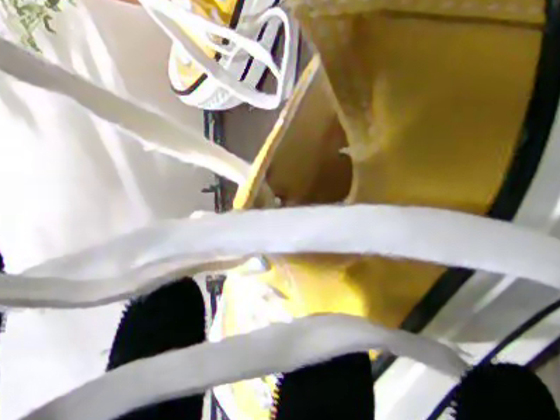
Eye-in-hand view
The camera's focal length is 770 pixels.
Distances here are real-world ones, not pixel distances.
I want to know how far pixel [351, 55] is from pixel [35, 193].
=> 16.9 in
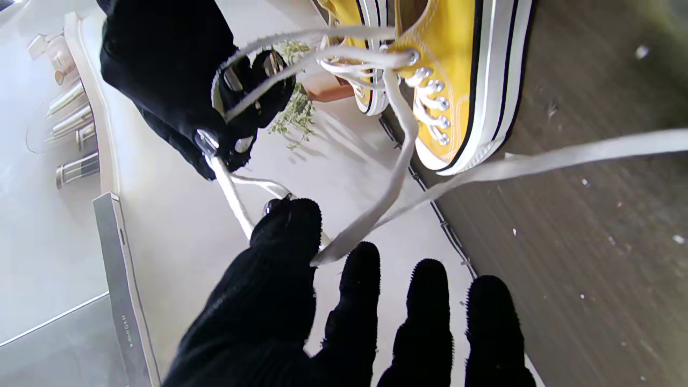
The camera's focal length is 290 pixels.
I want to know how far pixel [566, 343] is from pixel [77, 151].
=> 32.1 in
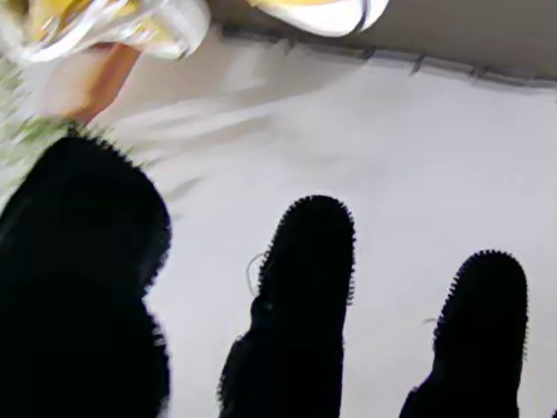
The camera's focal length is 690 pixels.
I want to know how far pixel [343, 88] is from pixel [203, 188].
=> 5.7 in
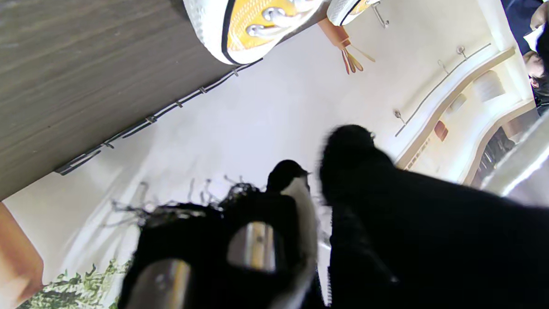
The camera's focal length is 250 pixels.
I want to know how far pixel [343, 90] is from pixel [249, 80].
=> 7.7 in
